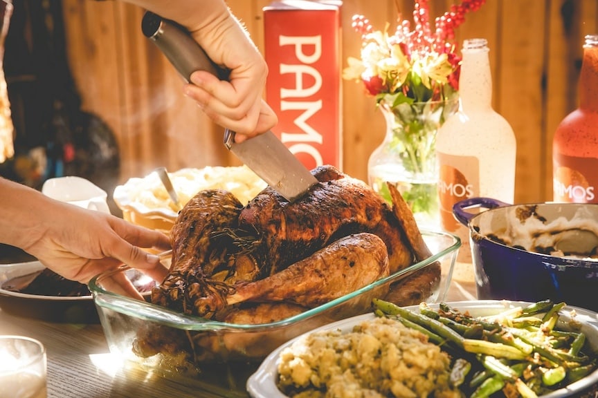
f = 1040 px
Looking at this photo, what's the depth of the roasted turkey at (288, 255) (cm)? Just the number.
115.2
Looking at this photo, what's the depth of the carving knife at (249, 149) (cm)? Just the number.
120.5
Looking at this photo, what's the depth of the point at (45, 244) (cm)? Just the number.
119.1
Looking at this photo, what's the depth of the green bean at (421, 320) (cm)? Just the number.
101.3
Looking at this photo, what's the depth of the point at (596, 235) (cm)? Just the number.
118.7
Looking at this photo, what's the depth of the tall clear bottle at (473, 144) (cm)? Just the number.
136.0
